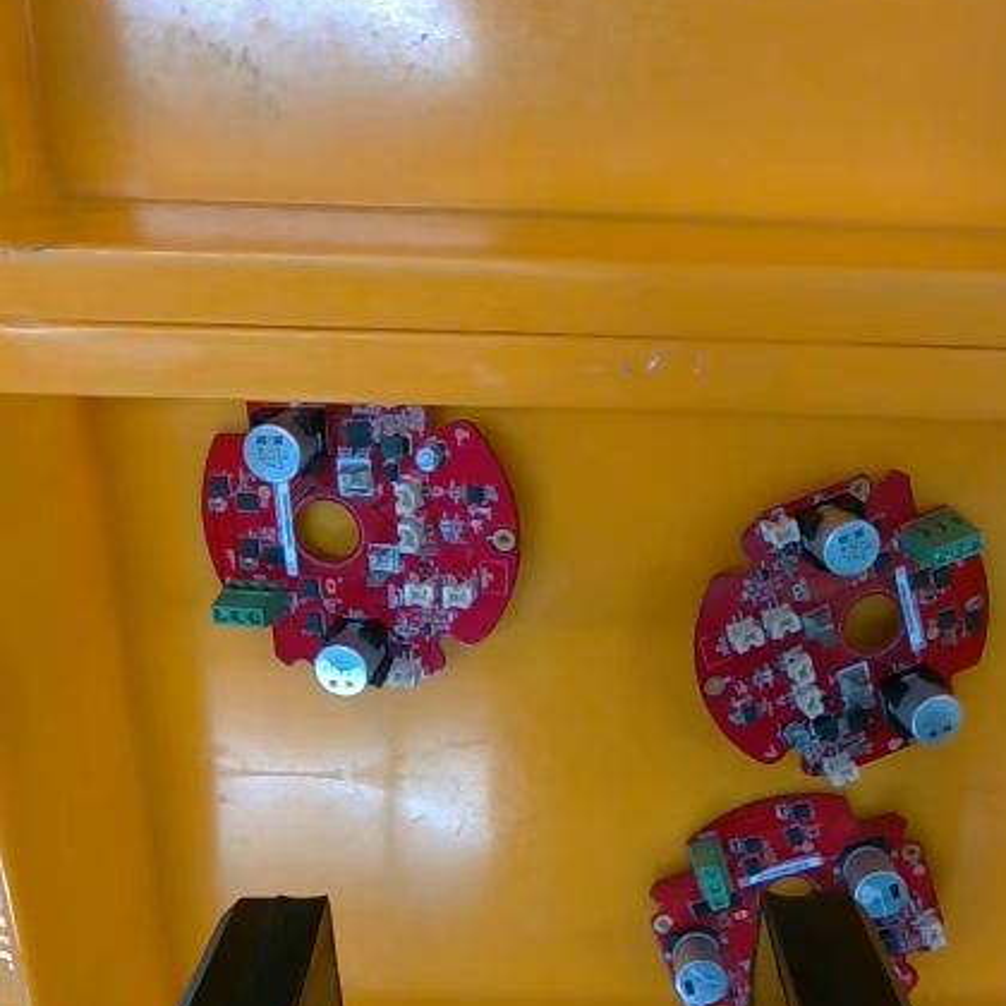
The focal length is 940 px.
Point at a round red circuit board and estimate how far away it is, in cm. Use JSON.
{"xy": [777, 655], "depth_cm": 26.8}
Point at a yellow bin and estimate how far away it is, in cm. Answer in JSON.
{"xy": [863, 101], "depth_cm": 23.5}
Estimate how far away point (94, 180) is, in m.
0.239
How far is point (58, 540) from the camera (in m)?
0.247
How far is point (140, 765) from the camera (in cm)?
29.5
